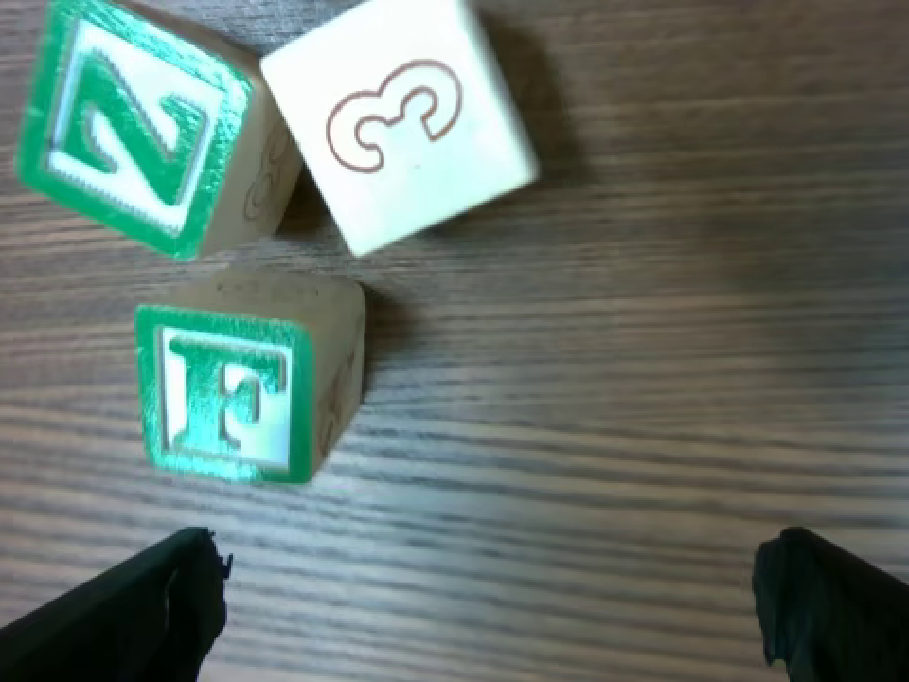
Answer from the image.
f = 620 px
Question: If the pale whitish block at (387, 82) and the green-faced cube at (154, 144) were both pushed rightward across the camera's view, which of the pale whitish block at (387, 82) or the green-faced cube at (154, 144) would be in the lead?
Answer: the pale whitish block

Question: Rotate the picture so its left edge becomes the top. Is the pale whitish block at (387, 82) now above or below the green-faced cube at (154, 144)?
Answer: below

